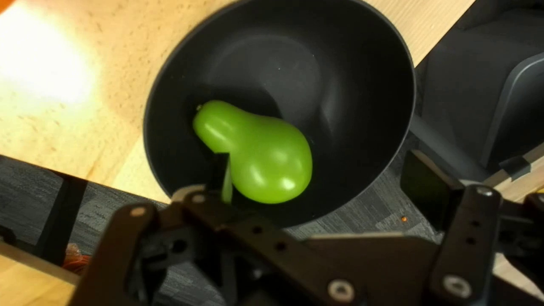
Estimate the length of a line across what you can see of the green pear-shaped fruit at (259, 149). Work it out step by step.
Actual span ≈ 8.4 cm
Opposite edges: (225, 102), (295, 197)
Span in pixels = sqrt((295 - 225)^2 + (197 - 102)^2) = 118 px
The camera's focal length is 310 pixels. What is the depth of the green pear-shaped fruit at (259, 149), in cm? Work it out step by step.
Distance = focal length * actual span / span in pixels = 310 * 8.4 / 118 = 22.1 cm
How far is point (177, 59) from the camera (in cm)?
15.3
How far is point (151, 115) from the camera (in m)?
0.164
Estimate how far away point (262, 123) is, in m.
0.218
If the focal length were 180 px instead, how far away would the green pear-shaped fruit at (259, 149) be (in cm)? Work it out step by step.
Distance = focal length * actual span / span in pixels = 180 * 8.4 / 118 = 12.8 cm
